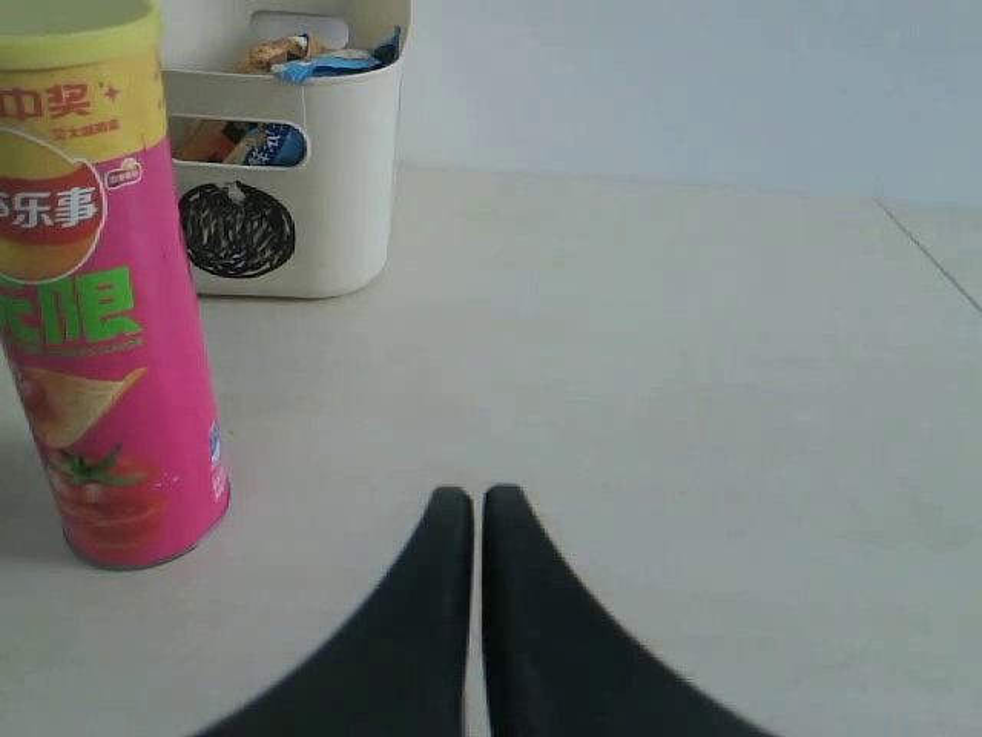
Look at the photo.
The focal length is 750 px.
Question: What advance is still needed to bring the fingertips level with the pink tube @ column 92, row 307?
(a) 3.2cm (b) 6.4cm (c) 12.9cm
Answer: c

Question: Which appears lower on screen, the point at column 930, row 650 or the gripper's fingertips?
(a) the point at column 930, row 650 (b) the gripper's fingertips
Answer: a

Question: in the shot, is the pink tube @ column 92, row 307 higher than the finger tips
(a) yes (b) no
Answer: a

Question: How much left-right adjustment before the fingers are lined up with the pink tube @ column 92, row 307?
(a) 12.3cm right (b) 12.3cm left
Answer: b

